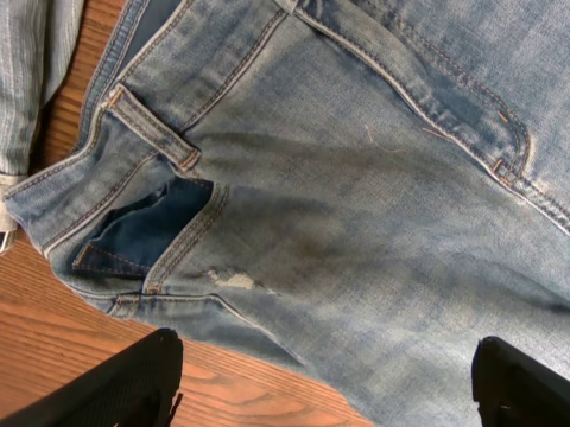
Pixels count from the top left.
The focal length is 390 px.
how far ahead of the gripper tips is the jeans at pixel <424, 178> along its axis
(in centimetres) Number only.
12.1
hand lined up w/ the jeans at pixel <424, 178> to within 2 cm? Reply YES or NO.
NO
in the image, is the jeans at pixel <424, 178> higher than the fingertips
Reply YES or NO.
YES
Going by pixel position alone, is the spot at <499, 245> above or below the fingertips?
above
